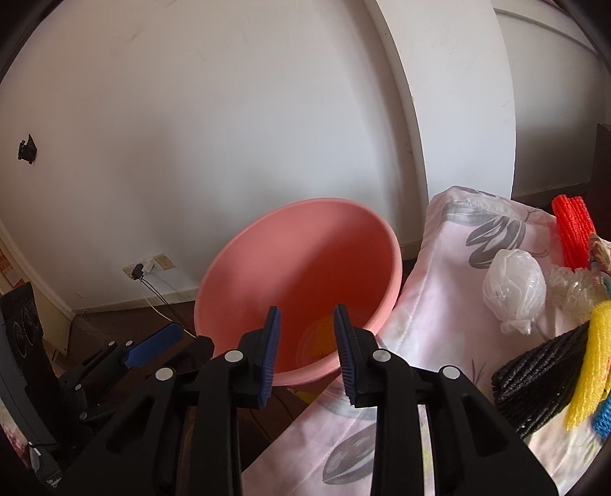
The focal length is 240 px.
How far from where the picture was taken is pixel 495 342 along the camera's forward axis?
131mm

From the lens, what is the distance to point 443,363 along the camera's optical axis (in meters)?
0.141

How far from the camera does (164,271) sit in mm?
973

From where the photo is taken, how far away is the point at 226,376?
0.218 ft

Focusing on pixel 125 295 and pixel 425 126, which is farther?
pixel 125 295

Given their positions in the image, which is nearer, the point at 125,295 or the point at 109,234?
the point at 109,234

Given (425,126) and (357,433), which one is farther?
(425,126)

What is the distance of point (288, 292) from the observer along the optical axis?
37.2 cm

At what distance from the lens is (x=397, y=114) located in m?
0.468

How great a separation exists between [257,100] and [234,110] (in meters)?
0.064

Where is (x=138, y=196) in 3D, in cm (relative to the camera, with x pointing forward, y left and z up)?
(68.3, 61.7, 20.1)

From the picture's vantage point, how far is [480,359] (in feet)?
0.424

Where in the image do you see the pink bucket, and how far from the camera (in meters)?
(306, 275), 0.372 meters

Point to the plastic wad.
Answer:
[514, 290]

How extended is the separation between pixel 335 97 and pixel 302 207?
34.8cm

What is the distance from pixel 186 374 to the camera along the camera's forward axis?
0.224 feet

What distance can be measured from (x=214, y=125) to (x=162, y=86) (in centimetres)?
20.7

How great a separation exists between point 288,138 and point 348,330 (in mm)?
554

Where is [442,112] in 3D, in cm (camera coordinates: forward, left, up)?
(35.6, -27.4, 28.1)
